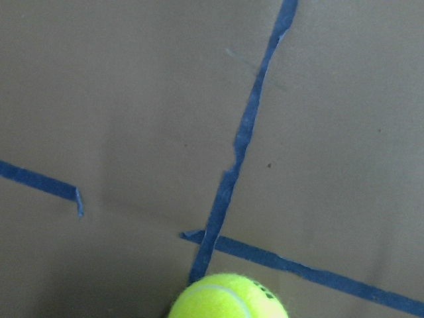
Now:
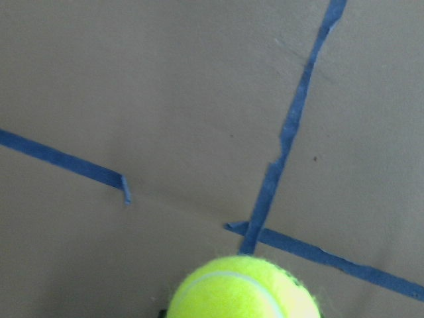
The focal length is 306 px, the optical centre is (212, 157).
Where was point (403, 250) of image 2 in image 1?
[359, 255]
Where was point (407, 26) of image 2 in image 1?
[355, 33]
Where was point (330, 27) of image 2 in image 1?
[281, 36]
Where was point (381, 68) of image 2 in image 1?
[331, 75]
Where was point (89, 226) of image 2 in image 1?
[44, 240]
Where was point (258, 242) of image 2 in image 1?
[215, 250]
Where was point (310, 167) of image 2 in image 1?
[264, 174]
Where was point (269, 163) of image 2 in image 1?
[223, 172]
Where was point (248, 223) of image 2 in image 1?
[203, 231]
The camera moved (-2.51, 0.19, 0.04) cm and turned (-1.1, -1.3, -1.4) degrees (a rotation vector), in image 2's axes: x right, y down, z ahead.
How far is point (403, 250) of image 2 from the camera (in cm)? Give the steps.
In image 1: (359, 255)
Lens distortion: small
Corrected for the turn = (359, 255) rotated by (1.1, 1.3, 1.4) degrees = (364, 253)
Disparity in x = 364 − 403 = -39 px
Pixels from centre = 364 − 212 = 152 px
Depth = (focal length × move right − pixels from centre × move ahead) / disparity = (306 × (-2.51) − 152 × 0.04) / (-39) = (-768.06 − 6.08) / (-39) = -774.14 / (-39) = 19.8 cm
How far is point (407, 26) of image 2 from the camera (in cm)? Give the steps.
In image 1: (355, 33)
Lens distortion: small
Corrected for the turn = (355, 33) rotated by (1.1, 1.3, 1.4) degrees = (368, 28)
Disparity in x = 368 − 407 = -39 px
Pixels from centre = 368 − 212 = 156 px
Depth = (focal length × move right − pixels from centre × move ahead) / disparity = (306 × (-2.51) − 156 × 0.04) / (-39) = (-768.06 − 6.24) / (-39) = -774.3 / (-39) = 19.9 cm
